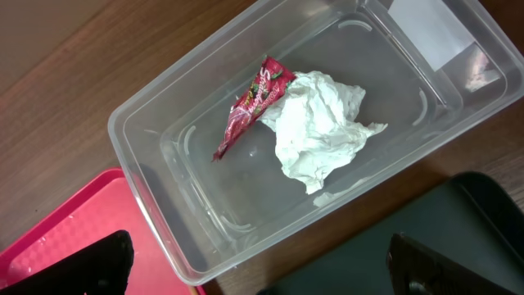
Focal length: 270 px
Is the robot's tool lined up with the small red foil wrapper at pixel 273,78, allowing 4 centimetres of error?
Yes

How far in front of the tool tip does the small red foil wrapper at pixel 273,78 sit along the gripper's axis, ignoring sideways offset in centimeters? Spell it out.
Twenty-three centimetres

